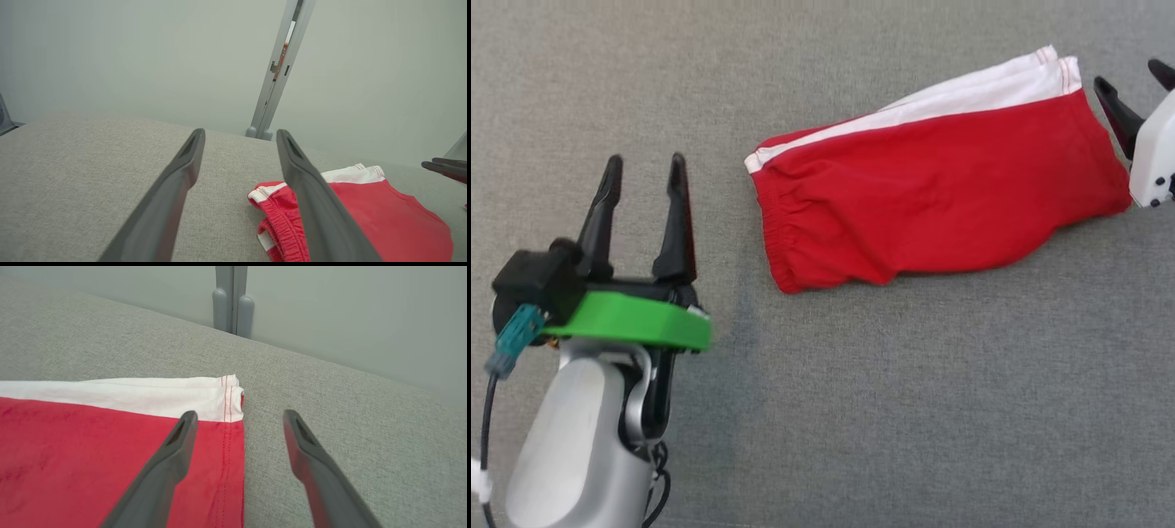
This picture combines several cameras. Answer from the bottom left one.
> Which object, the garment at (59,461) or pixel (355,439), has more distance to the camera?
pixel (355,439)
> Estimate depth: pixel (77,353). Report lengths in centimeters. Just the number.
23.8
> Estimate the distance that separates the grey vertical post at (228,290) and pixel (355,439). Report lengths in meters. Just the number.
0.469
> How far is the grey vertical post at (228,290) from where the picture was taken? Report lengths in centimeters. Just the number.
53.7
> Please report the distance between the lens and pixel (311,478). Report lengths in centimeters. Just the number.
7.5
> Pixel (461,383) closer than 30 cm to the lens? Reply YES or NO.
NO
